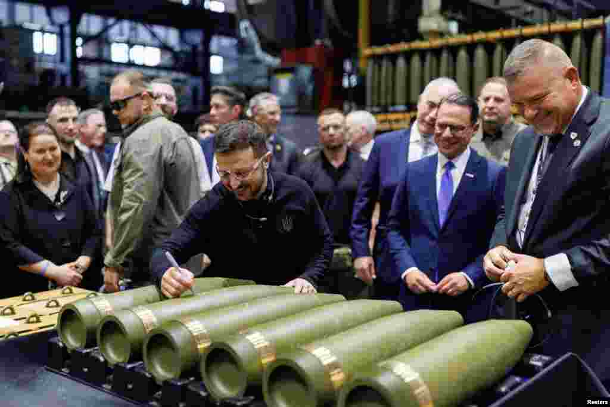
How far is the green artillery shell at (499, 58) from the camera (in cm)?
722.7
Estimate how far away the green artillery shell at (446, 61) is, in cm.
775.4
